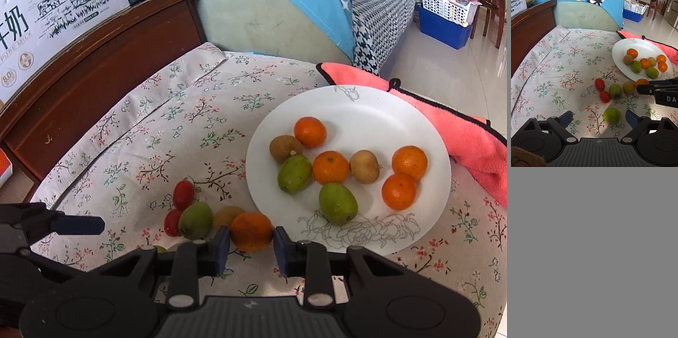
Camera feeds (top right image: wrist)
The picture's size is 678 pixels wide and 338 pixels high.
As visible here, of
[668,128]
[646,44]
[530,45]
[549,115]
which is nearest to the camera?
[668,128]

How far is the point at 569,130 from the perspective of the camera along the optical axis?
0.162 metres

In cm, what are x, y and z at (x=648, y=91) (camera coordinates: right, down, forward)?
(9.0, 1.2, 14.2)

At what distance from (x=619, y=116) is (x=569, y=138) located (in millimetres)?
119

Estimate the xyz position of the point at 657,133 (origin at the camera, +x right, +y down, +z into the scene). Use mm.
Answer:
(47, 37, 53)

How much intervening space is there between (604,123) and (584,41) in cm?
28.2

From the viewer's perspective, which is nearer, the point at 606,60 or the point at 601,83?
the point at 601,83

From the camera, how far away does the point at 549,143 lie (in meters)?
0.050

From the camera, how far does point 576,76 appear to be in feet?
0.758

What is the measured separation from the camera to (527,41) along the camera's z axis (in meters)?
0.238

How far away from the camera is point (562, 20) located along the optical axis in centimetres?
37.2

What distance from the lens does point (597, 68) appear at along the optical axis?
245 mm

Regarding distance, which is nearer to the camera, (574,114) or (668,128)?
(668,128)

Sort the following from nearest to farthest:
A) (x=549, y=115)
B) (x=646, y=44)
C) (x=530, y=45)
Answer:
(x=549, y=115)
(x=530, y=45)
(x=646, y=44)

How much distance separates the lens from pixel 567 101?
7.69 inches

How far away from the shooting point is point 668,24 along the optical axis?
1.790 meters

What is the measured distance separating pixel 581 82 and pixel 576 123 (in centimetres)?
9.3

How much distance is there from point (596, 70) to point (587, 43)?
143mm

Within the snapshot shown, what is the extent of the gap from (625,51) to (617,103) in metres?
0.171

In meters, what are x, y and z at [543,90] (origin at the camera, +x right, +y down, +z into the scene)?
(-0.124, 0.016, 0.210)

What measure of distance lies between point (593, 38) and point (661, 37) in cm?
135.9

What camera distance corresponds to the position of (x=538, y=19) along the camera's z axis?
253 millimetres

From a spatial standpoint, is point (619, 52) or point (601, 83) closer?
point (601, 83)
